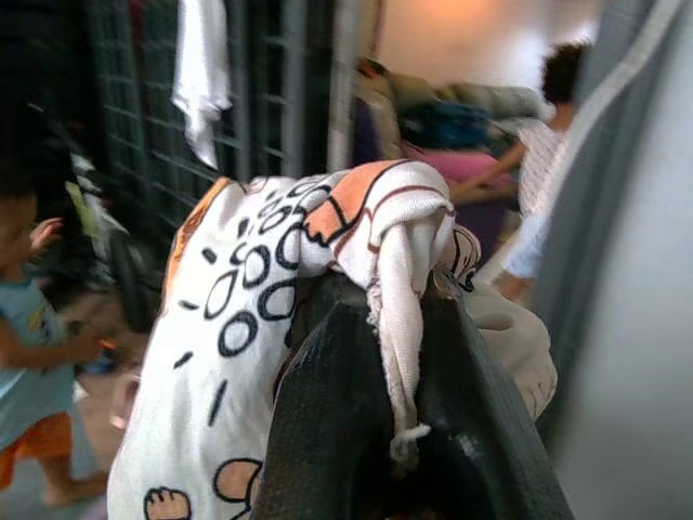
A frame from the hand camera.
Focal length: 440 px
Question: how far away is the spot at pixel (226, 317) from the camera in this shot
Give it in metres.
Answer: The camera is 0.091m from the spot at pixel (226, 317).

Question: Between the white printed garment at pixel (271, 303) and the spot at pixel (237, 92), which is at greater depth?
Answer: The spot at pixel (237, 92), it's more distant.

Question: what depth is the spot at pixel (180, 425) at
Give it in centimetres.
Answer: Looks like 8.8cm.

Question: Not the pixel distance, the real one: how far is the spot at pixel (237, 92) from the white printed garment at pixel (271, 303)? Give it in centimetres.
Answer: About 112.5cm.

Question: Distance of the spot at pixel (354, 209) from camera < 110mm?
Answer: yes

